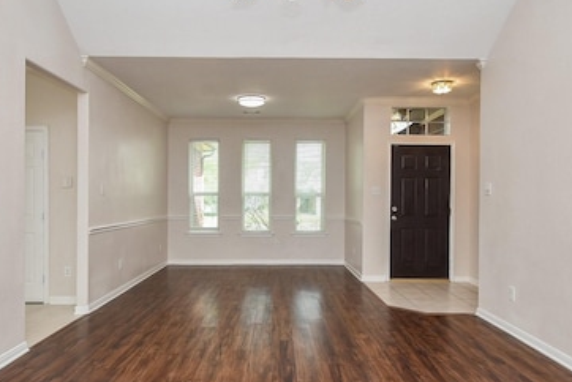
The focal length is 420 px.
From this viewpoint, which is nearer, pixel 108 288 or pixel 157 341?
pixel 157 341

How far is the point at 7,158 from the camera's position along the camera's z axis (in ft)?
9.89

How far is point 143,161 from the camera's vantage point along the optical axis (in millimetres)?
6205

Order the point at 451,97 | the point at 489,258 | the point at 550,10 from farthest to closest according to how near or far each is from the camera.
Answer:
the point at 451,97
the point at 489,258
the point at 550,10

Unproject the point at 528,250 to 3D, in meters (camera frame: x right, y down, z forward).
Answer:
(2.01, 0.49, 3.46)

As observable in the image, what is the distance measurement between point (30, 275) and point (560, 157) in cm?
525

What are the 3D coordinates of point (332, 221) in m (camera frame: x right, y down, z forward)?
(0.86, 0.56, 7.66)

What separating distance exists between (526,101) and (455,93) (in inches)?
92.2

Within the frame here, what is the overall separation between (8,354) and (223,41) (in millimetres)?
3085

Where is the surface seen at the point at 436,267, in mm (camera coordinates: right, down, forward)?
(2230, 1129, 6178)

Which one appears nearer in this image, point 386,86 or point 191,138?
point 386,86

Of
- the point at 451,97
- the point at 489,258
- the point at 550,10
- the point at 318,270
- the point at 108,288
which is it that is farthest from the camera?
the point at 318,270

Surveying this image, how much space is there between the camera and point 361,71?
4.60 meters

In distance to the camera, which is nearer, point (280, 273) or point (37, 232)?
point (37, 232)

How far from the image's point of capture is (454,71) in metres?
4.61

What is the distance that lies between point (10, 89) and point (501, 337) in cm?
436

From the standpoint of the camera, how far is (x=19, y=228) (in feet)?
10.4

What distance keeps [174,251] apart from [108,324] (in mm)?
3659

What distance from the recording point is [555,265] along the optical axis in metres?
3.10

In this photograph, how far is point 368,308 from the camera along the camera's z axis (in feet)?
15.0

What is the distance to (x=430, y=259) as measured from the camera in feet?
20.2

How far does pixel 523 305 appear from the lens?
3.53 meters

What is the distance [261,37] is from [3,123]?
7.32 feet
